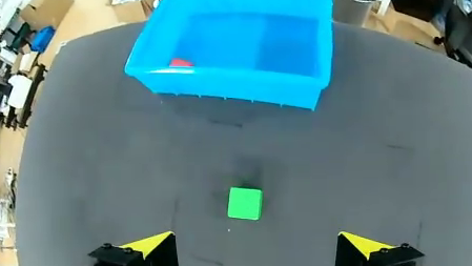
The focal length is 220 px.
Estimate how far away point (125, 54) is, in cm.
29.6
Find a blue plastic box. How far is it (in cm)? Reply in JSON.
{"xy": [249, 38], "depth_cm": 27.4}
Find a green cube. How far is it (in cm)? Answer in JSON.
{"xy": [244, 206], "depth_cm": 20.6}
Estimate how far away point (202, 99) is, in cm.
26.2
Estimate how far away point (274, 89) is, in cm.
21.7
